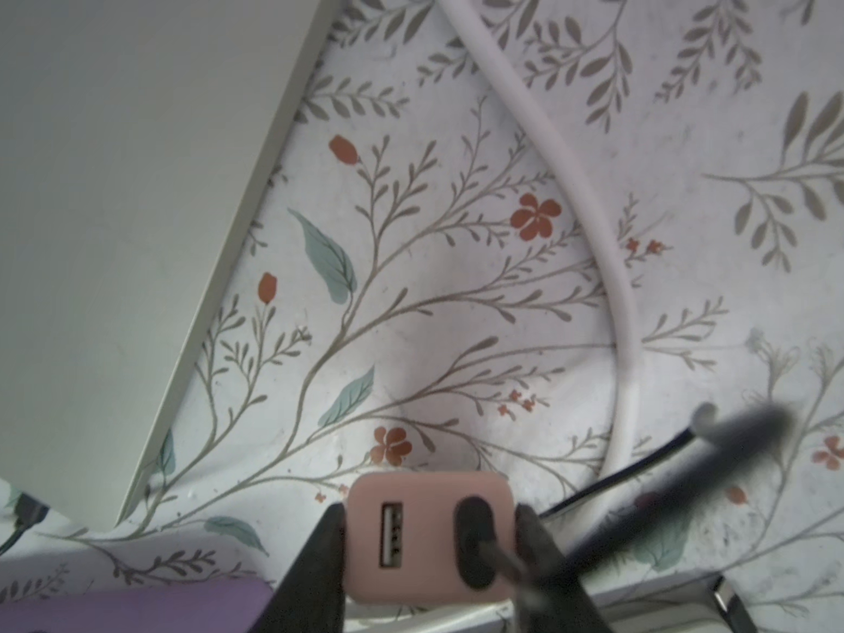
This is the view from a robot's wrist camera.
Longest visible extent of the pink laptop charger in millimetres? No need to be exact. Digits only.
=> 38
